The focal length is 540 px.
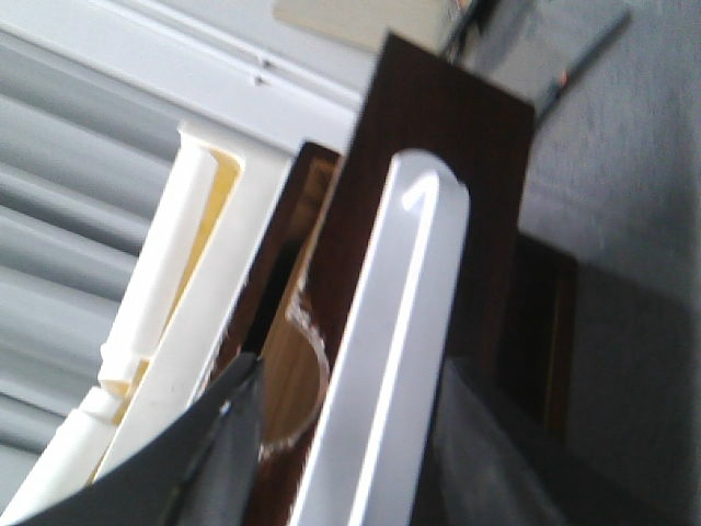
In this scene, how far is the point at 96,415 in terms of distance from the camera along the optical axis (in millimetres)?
266

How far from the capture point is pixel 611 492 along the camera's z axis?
7.0 cm

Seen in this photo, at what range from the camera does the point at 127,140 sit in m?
0.98

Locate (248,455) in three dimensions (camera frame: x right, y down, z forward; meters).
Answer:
(-0.019, 0.040, 0.102)

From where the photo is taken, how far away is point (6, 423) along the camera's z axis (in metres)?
0.69

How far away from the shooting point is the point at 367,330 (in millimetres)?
181

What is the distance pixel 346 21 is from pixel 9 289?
88.7 centimetres

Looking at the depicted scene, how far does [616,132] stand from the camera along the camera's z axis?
409 millimetres

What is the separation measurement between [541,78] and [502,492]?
1.962ft

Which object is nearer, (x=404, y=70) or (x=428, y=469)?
(x=428, y=469)

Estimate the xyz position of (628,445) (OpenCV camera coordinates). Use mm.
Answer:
(141, 104, 278)

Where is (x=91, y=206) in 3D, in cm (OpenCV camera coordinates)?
(-41.3, -5.5, 86.6)

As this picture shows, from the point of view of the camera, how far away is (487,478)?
0.08 m

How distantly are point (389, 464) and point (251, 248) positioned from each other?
7.99 inches

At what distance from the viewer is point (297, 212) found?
1.116 feet

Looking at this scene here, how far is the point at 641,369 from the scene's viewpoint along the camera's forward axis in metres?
0.29

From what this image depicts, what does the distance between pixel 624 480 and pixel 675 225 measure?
0.14 m

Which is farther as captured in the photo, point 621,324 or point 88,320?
point 88,320

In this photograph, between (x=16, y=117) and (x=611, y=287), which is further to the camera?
(x=16, y=117)

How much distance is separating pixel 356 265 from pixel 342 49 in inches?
44.65

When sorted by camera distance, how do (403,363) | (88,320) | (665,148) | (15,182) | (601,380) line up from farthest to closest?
(15,182) → (88,320) → (665,148) → (601,380) → (403,363)

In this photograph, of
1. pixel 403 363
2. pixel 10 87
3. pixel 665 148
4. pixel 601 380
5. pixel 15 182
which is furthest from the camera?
pixel 10 87

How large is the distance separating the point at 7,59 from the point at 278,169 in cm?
88.7
